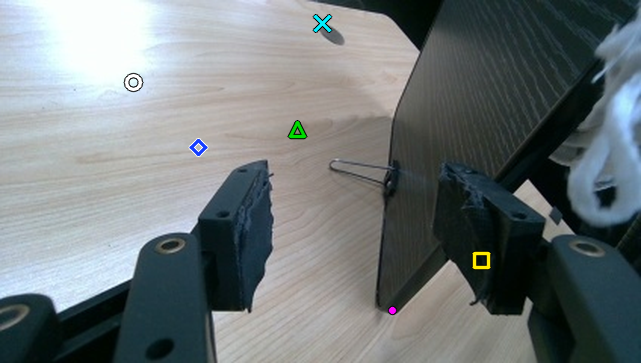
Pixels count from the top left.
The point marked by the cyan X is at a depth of 0.531 metres.
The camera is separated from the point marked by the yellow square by 0.081 metres.
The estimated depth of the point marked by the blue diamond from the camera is 0.281 metres.
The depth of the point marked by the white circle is 0.284 metres.
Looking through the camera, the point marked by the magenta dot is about 0.260 metres away.
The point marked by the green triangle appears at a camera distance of 0.357 metres.
